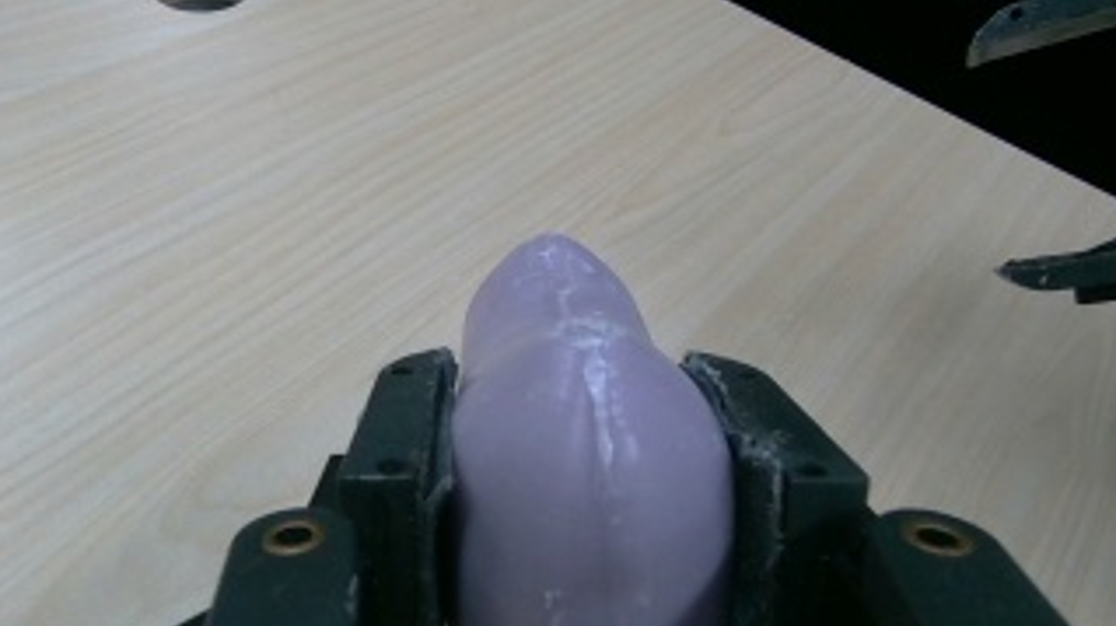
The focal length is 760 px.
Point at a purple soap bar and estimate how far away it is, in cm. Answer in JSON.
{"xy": [592, 515], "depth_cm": 7.1}
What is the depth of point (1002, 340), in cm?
32.5
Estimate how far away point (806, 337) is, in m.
0.310
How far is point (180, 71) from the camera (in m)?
0.367
